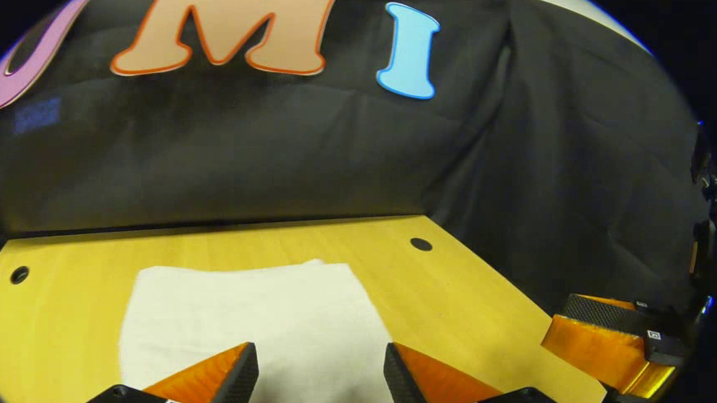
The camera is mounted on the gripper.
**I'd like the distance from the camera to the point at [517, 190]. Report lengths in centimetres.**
63.3 cm.

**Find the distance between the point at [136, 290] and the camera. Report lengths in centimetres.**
25.1 cm.

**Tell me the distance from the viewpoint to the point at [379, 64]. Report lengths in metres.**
0.402 m.

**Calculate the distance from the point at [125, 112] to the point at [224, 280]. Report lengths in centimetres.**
31.5 cm.

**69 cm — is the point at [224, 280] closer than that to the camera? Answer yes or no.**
Yes.

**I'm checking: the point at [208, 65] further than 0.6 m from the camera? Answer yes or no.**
No.

